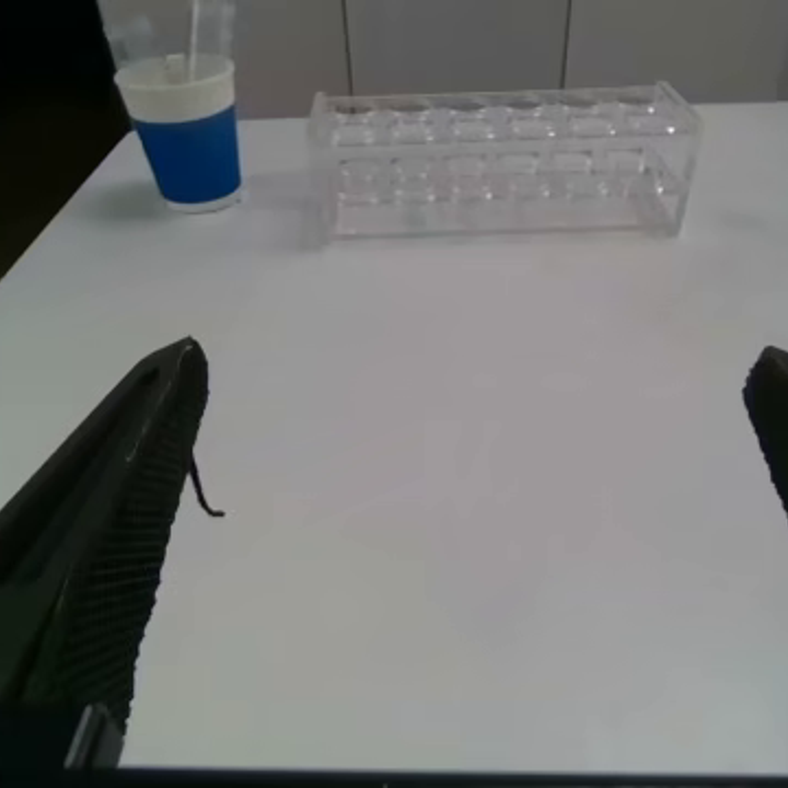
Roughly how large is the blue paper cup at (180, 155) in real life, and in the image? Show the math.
Actual size ≈ 10.0 cm
Opposite edges: (174, 57), (184, 212)
Apparent size = sqrt((184 - 174)^2 + (212 - 57)^2) = 155 px
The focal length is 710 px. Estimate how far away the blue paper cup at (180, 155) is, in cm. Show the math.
Distance = focal length * actual size / apparent size = 710 * 10.0 / 155 = 45.8 cm
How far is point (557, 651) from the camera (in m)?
0.242
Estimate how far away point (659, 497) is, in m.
0.292
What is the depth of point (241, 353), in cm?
37.7
